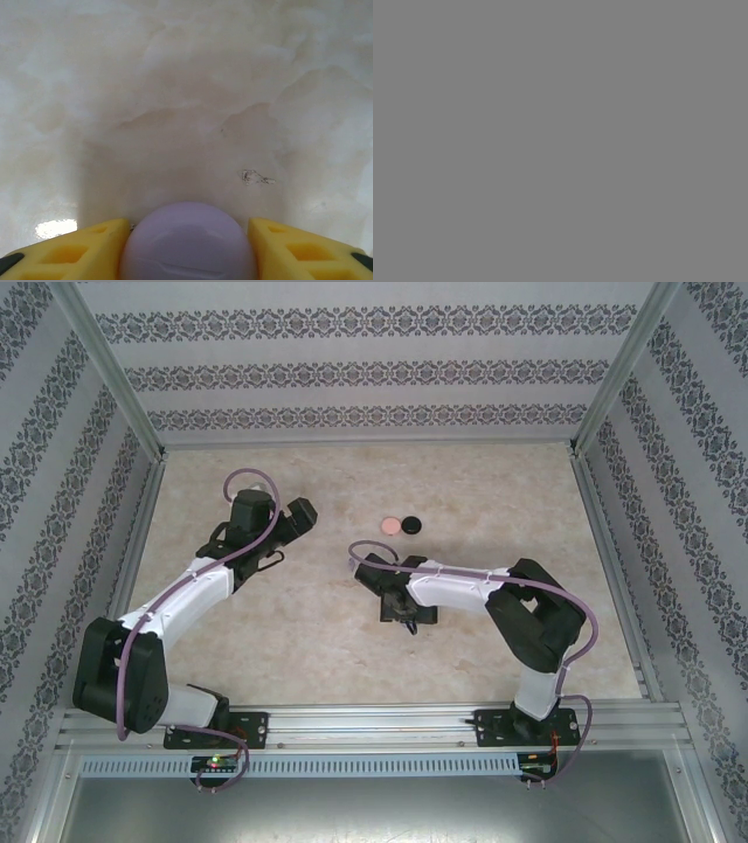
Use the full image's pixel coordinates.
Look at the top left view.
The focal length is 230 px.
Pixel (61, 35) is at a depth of 7.8 centimetres.
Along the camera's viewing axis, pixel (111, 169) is 8.8 centimetres out.
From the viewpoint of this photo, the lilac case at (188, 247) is 7.4 centimetres away.
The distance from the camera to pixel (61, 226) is 8.9 centimetres.
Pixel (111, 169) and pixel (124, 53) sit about 4.3 centimetres from each other.
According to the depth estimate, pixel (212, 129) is 8.9 centimetres from the camera.
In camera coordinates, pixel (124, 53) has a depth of 8.1 centimetres.
